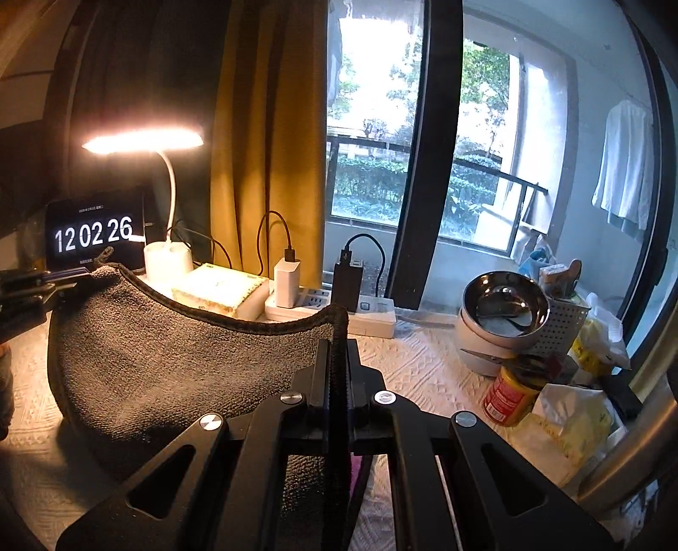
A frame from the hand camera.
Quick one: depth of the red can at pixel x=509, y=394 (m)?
roughly 0.200 metres
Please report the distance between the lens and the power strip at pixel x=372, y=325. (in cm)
roughly 34.7 centimetres
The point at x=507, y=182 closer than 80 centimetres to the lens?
no
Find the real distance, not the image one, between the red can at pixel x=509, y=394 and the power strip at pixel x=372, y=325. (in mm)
roughly 199 millimetres
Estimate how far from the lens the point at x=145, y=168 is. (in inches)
roughly 14.7 inches
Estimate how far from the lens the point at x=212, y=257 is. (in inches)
roughly 17.8 inches
